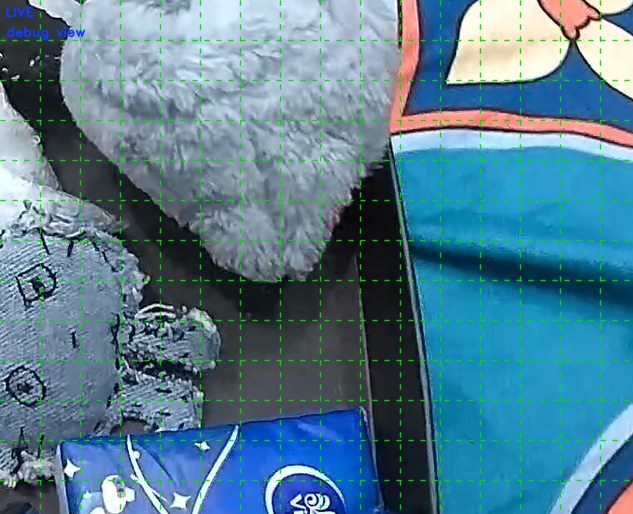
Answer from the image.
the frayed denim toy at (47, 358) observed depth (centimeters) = 14.6
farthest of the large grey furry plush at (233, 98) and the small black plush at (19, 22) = small black plush
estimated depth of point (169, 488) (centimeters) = 13.8
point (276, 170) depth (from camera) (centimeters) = 14.8
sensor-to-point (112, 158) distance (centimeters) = 15.2
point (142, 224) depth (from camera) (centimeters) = 18.6
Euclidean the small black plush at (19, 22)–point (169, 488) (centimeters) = 13.4
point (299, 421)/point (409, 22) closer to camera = point (299, 421)
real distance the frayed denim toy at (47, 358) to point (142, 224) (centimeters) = 5.3
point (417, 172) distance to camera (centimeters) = 21.4
